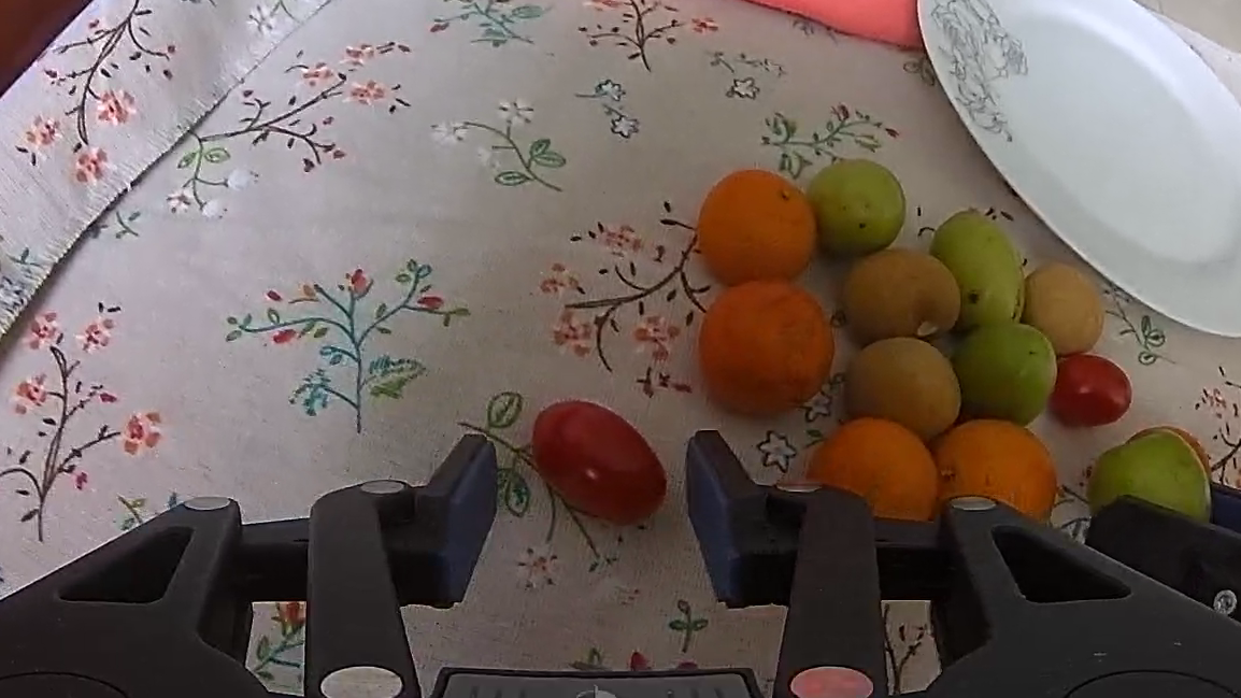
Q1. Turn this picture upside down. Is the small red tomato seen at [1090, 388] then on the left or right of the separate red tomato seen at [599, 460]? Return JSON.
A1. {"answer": "left"}

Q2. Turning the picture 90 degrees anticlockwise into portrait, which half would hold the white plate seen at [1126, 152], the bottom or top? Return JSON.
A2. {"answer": "top"}

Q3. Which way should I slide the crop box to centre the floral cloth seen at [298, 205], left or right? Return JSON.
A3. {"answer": "left"}

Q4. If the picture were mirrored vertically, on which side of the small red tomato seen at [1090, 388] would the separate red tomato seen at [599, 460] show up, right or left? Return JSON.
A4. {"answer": "left"}

